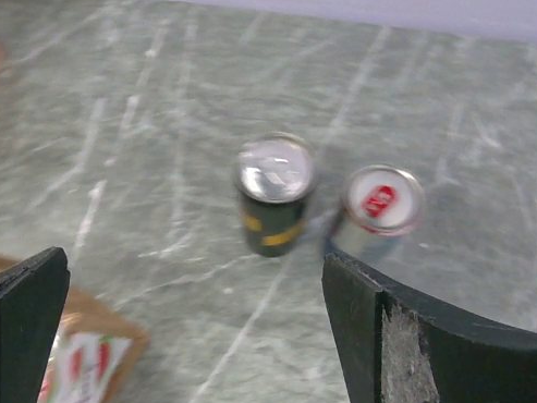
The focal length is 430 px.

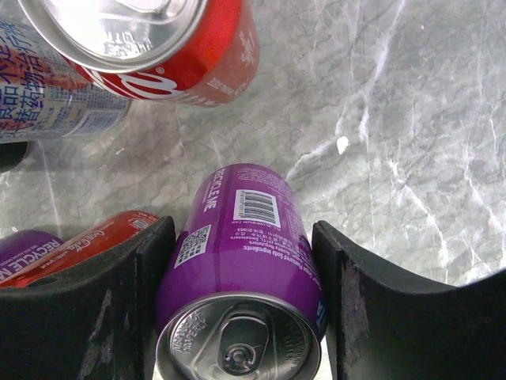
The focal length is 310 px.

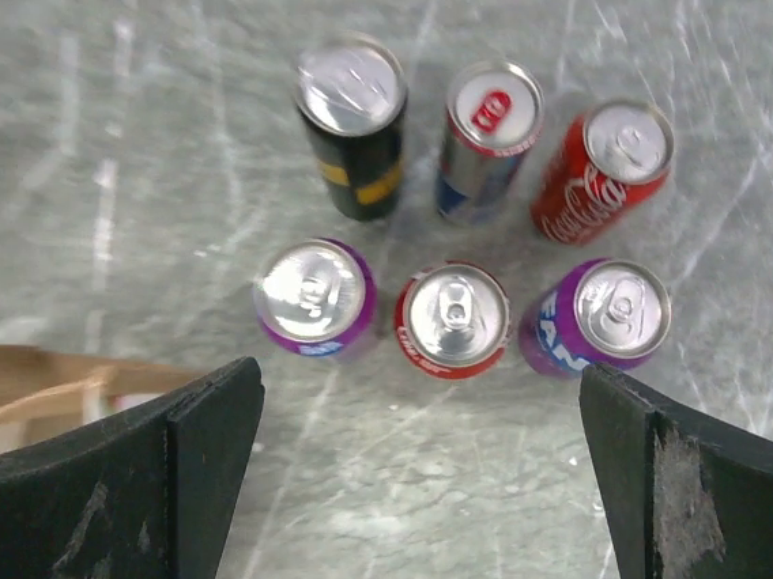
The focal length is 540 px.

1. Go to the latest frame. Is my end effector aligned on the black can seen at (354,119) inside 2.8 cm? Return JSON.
{"estimate": false}
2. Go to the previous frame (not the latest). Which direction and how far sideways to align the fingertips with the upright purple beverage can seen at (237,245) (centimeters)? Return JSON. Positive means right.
{"right_cm": -0.4}
